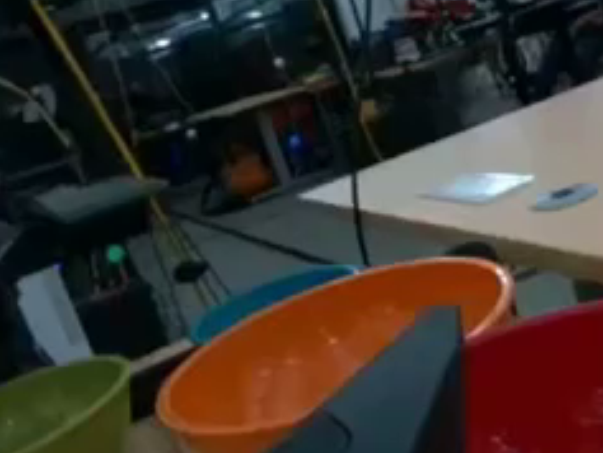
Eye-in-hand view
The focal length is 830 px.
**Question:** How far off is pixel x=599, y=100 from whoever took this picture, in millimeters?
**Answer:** 1339 millimeters

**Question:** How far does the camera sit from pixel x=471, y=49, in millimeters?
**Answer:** 4672 millimeters

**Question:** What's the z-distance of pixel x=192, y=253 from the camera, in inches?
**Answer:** 63.3 inches

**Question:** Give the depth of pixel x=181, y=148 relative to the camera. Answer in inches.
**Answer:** 222.3 inches

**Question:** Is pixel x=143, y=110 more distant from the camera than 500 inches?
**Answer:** no

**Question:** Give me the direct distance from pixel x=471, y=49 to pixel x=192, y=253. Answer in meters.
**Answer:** 3.457 meters

